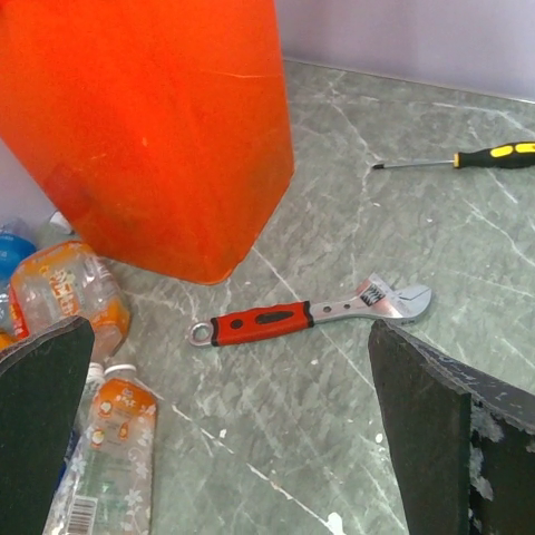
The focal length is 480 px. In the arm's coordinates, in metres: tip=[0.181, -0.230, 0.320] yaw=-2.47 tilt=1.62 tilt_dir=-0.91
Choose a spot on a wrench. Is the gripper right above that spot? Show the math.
Wrench: at (258, 323)
Going straight down, the gripper lands: below the image
Gap right in the image ≈ -0.047 m
Gap up in the image ≈ 0.209 m
Image right, in the arm's axes = (cos(yaw), sin(yaw)) = (cos(-2.47), sin(-2.47)) = (-0.783, -0.622)
Image up, in the arm's axes = (-sin(yaw), cos(yaw)) = (0.622, -0.783)
Move = gap right × image right + gap up × image up = -0.047 × (-0.783, -0.622) + 0.209 × (0.622, -0.783) = (0.167, -0.134) m
Target = tip + move = (0.181, -0.230) + (0.167, -0.134) = (0.348, -0.364) m
Length of the move = √(0.167² + (-0.134)²) = 0.214 m
Lined up (within 0.02 m)? 0.214 ≥ 0.02, so no
